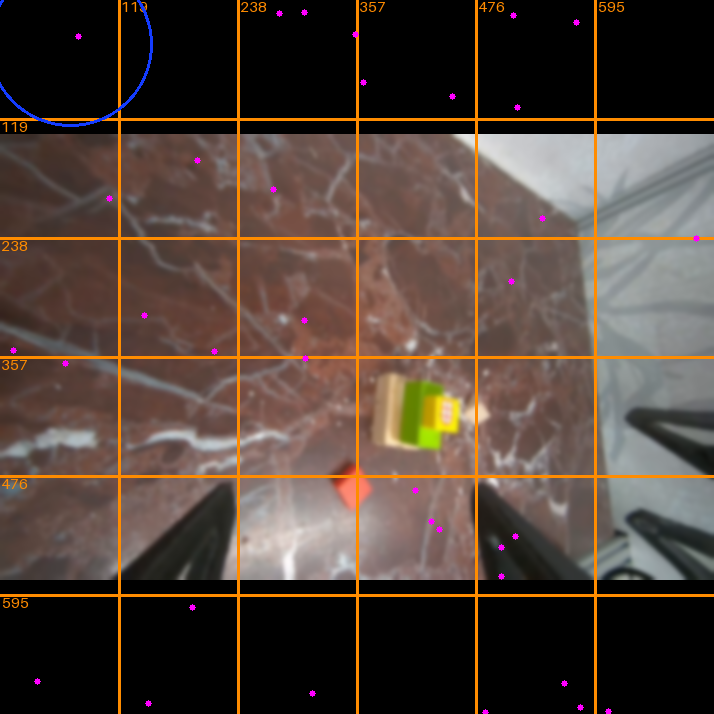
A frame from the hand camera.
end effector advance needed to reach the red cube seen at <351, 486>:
5 in
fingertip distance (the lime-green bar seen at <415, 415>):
7 in
